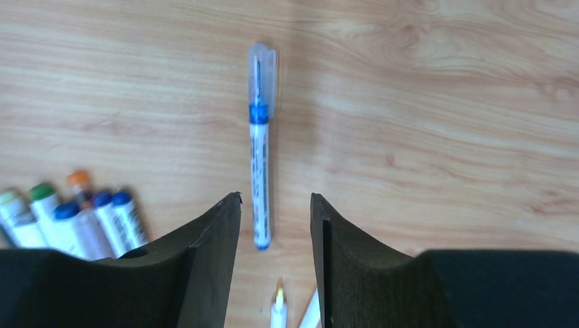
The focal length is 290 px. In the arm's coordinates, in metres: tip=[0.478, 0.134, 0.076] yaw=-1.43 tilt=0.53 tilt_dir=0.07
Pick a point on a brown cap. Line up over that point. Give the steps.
Brown cap: at (77, 178)
Going straight down, the gripper lands at: (275, 167)
Offset right in the image ~ -0.127 m
Offset up in the image ~ -0.004 m
Image right, in the arm's axes = (cos(yaw), sin(yaw)) = (cos(-1.43), sin(-1.43)) = (0.140, -0.990)
Image up, in the arm's axes = (-sin(yaw), cos(yaw)) = (0.990, 0.140)
Move = offset right * image right + offset up * image up = -0.127 * (0.140, -0.990) + (-0.004) * (0.990, 0.140) = (-0.022, 0.125) m
Target = tip + move = (0.478, 0.134) + (-0.022, 0.125) = (0.456, 0.259) m
Length of the move = sqrt((-0.022)**2 + 0.125**2) = 0.127 m
Lined up before moving (within 0.02 m)? 0.127 >= 0.02, so no
